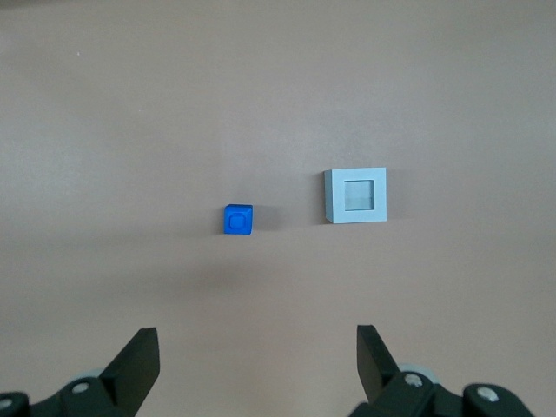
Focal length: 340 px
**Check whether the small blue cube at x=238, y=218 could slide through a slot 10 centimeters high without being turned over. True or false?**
True

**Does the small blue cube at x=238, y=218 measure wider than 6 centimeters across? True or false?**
False

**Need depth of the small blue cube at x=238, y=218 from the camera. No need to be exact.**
56 centimeters

